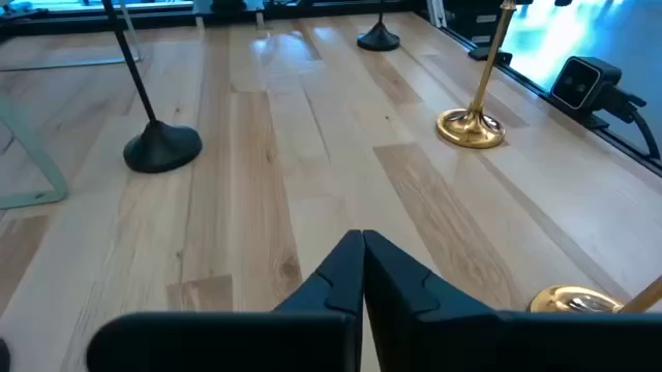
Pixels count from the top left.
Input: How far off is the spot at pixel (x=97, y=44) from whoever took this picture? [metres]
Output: Looks like 0.549 metres.
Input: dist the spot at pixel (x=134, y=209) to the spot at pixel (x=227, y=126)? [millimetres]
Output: I'd say 133 millimetres.
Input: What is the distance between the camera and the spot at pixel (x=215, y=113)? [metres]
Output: I'd estimate 0.383 metres.
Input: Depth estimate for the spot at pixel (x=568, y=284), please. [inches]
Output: Looks like 8.6 inches.
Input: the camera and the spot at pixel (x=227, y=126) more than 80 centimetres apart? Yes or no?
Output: no
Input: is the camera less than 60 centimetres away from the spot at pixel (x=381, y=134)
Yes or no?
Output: yes
